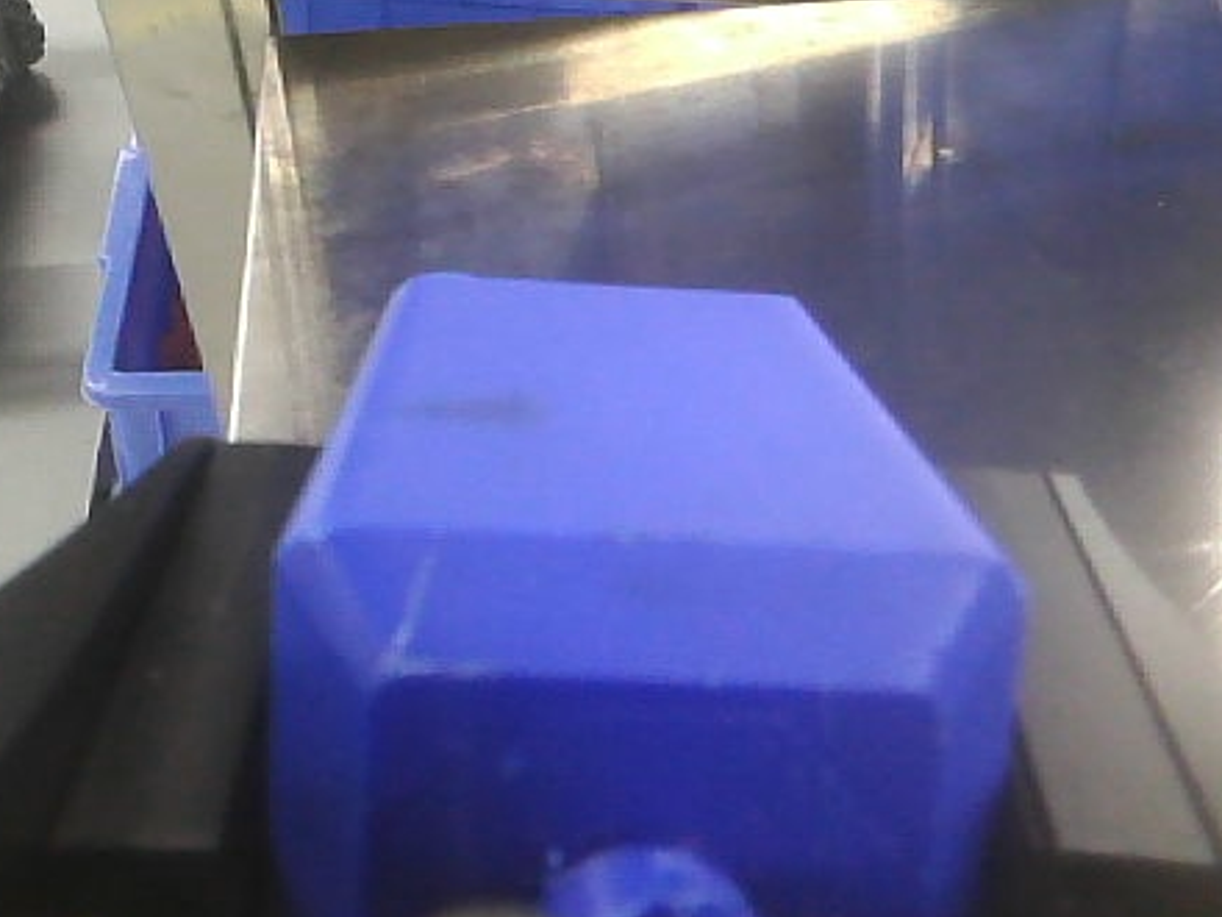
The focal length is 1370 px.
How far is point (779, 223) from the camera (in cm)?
48.1
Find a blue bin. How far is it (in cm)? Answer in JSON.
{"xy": [629, 584], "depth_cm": 7.5}
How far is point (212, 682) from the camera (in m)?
0.081
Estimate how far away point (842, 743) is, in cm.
7.0
